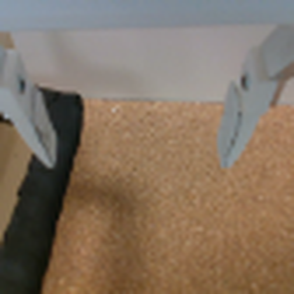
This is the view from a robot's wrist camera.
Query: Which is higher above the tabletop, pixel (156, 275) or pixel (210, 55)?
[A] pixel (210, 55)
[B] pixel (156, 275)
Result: [A] pixel (210, 55)
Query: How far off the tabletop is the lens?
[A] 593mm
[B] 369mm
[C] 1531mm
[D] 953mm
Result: [B] 369mm
